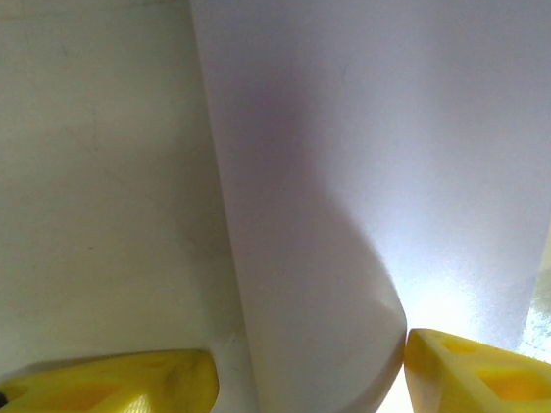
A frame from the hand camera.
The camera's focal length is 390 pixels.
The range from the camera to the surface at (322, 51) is 6.7 centimeters.
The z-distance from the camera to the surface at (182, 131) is 6.6 centimeters.
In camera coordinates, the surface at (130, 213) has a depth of 7.0 centimeters.
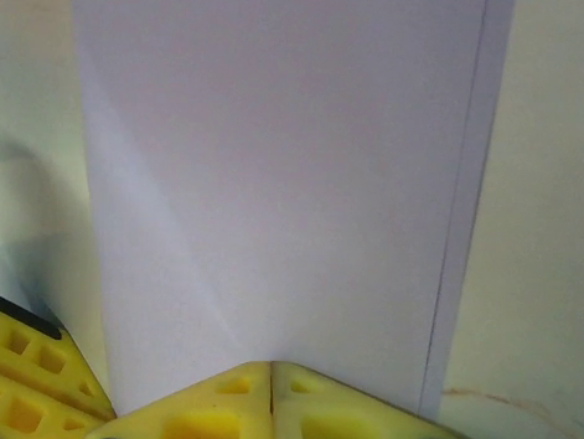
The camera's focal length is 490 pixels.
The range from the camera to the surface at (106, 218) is 13.3 centimeters.
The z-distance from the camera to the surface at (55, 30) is 13.5 centimeters.
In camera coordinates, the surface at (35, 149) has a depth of 15.9 centimeters.
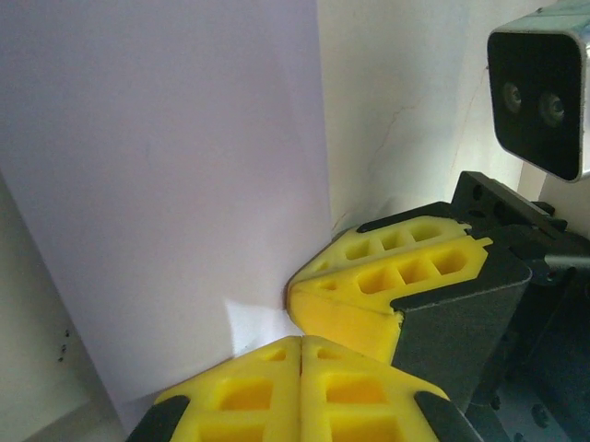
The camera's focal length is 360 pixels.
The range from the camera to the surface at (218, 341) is 10.6 centimeters.
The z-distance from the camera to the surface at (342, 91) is 12.7 centimeters.
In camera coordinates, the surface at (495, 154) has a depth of 34.6 centimeters.
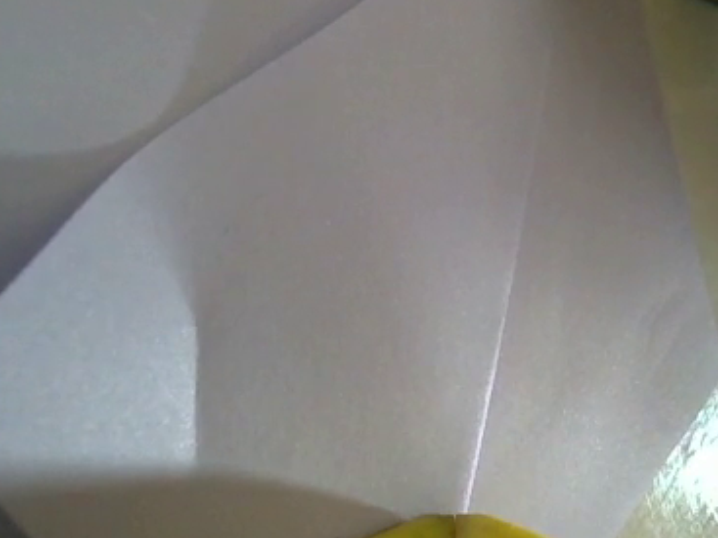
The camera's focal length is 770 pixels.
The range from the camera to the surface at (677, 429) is 13.3 centimeters.
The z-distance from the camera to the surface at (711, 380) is 13.9 centimeters.
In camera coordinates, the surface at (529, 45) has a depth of 9.0 centimeters.
